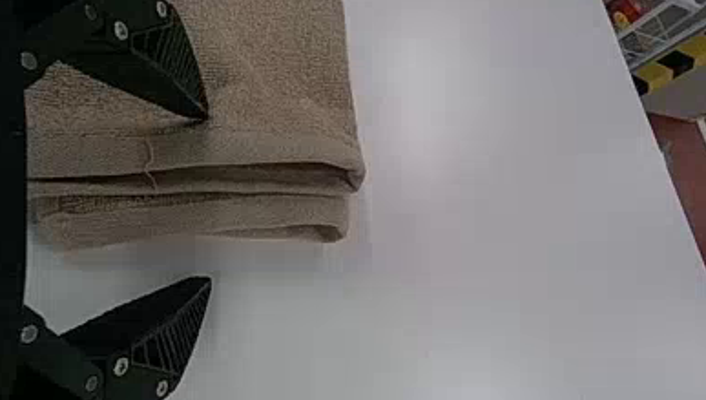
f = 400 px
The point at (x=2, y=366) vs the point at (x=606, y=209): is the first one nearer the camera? yes
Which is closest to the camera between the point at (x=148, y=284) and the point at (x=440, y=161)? point at (x=148, y=284)
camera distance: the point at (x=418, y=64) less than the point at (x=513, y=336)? no
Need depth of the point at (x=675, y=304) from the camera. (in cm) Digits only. 33.2
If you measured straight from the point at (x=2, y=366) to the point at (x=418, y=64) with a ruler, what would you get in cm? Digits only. 28.0
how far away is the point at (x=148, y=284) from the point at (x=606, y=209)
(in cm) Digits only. 34.7
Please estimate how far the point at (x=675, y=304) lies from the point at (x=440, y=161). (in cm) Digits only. 25.0
